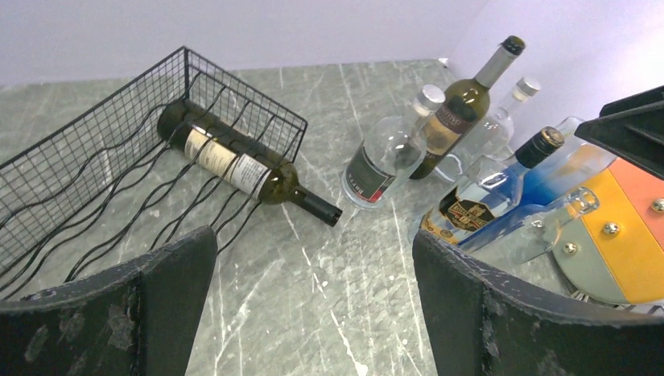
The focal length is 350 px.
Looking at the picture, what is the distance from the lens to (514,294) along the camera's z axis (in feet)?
0.26

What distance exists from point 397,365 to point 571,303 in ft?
1.52

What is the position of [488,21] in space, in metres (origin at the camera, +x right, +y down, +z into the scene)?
(0.395, -0.419, 0.876)

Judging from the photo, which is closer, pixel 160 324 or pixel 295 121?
pixel 160 324

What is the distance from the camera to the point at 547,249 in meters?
0.46

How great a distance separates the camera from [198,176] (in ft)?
1.75

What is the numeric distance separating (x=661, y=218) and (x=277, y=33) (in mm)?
703

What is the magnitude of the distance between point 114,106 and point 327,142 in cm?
36.1

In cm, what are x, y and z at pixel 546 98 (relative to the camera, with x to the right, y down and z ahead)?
(49.6, -20.6, 80.4)

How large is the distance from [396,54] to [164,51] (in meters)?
0.54

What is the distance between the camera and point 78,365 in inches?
2.53

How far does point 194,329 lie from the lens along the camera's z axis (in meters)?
0.12

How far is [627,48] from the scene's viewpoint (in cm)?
66.5

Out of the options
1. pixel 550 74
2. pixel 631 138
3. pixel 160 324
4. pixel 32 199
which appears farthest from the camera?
pixel 550 74

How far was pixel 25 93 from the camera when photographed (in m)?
0.51

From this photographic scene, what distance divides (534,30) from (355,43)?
0.41m

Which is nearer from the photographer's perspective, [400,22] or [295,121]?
[295,121]

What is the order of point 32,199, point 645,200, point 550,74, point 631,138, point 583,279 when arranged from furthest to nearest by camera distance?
point 550,74 → point 583,279 → point 645,200 → point 32,199 → point 631,138

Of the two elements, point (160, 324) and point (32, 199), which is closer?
point (160, 324)

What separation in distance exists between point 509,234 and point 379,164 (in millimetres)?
211

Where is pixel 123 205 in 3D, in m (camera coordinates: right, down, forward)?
(-0.287, 0.024, 0.471)

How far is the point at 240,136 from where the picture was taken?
50.1cm

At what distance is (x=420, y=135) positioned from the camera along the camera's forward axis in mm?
508
